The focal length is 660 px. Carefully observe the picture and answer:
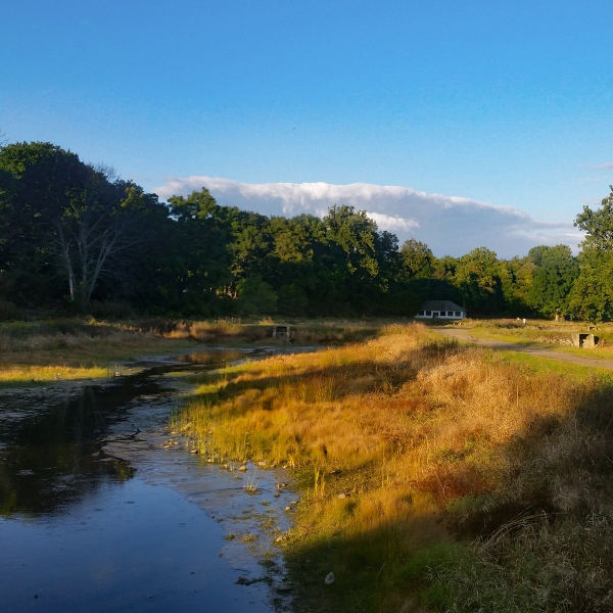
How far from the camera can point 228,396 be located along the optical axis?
21.6 meters

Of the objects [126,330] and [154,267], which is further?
[154,267]

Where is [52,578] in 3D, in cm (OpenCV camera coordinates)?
(-303, 325, 784)

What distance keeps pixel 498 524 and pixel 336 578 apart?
86.0 inches

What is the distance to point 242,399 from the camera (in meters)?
20.2

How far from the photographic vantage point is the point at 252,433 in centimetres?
1579

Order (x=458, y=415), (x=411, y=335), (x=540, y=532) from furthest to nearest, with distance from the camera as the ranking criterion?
1. (x=411, y=335)
2. (x=458, y=415)
3. (x=540, y=532)

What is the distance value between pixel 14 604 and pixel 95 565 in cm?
126

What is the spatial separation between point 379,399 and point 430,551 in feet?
35.5

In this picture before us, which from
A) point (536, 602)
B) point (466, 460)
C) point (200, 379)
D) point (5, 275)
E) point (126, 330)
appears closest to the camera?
point (536, 602)

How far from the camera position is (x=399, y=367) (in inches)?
941

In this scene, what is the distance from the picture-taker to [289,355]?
38.2 m

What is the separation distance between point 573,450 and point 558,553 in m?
2.78

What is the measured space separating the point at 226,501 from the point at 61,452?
16.6ft

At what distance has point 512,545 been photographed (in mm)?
7520

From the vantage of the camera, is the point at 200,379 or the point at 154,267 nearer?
the point at 200,379

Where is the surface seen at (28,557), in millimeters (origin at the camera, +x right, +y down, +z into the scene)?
(-3580, 3225, 8445)

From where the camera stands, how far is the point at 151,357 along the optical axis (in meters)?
38.8

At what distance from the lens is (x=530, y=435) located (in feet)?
36.6

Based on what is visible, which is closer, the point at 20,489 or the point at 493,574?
the point at 493,574

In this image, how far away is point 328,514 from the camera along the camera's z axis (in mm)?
9922

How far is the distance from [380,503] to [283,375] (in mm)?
16048

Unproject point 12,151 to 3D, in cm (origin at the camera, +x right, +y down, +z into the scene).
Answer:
(-2740, -1444, 6128)
